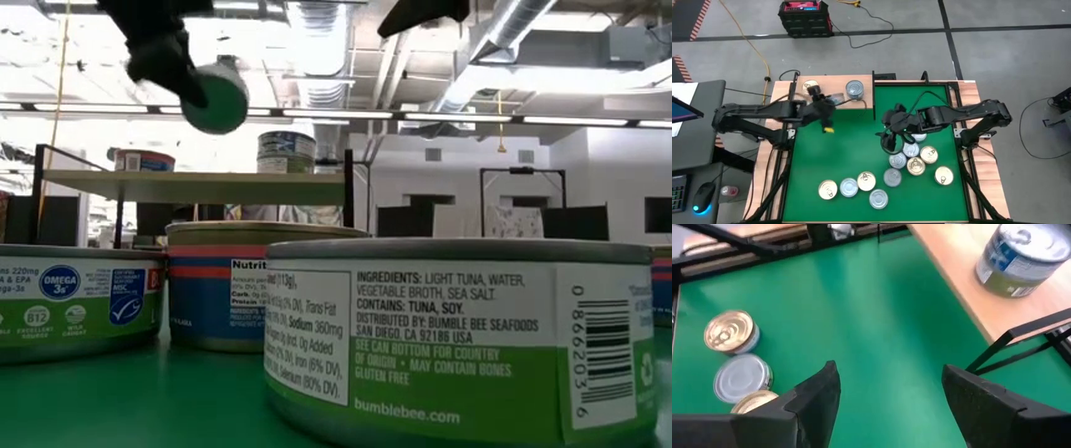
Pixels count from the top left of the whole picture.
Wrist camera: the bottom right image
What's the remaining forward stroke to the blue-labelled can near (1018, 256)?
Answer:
Approx. 141 mm.
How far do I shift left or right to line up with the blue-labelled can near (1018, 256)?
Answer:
Just about 147 mm to the right.
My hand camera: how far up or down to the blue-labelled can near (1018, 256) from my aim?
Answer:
Move 61 mm up.
